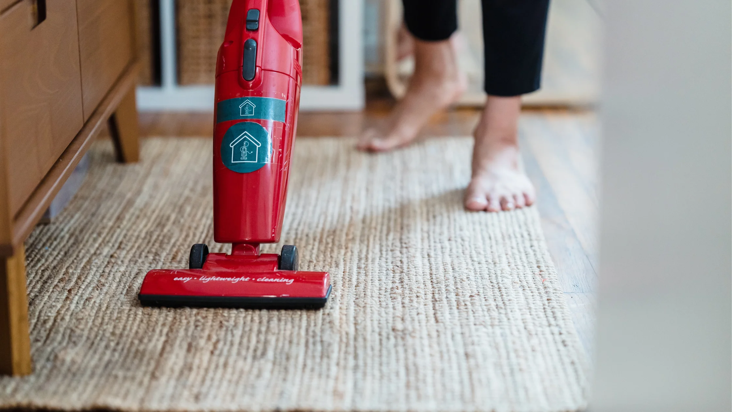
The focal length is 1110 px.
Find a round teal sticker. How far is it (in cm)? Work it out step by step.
Position in the image: (246, 147)
Endpoints: (226, 166), (266, 129)
Apparent span = sqrt((266 - 226)^2 + (166 - 129)^2) = 54 px
Physical span: about 7.2 cm
Distance = focal length * physical span / apparent span = 1110 * 7.2 / 54 = 148.0 cm
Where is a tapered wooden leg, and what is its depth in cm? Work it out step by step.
Position in the image: (126, 129)
Endpoints: (126, 162), (129, 89)
Apparent span = sqrt((129 - 126)^2 + (162 - 89)^2) = 73 px
Physical span: about 12.9 cm
Distance = focal length * physical span / apparent span = 1110 * 12.9 / 73 = 196.2 cm
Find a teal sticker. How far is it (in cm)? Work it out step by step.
Position in the image: (251, 109)
Endpoints: (217, 110), (286, 107)
Apparent span = sqrt((286 - 217)^2 + (110 - 107)^2) = 69 px
Physical span: about 9.3 cm
Distance = focal length * physical span / apparent span = 1110 * 9.3 / 69 = 149.6 cm
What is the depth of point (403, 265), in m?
1.608
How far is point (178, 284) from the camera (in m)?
1.463
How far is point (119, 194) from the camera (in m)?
1.844
